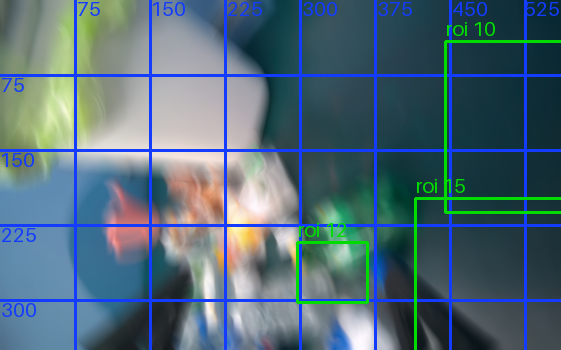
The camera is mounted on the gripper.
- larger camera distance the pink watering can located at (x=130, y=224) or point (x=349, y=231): the pink watering can located at (x=130, y=224)
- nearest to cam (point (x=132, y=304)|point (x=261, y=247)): point (x=261, y=247)
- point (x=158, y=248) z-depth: 625 mm
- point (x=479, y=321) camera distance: 165 mm
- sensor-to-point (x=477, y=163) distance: 179 mm
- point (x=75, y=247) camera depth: 624 mm
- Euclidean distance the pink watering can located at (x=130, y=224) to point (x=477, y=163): 780 mm
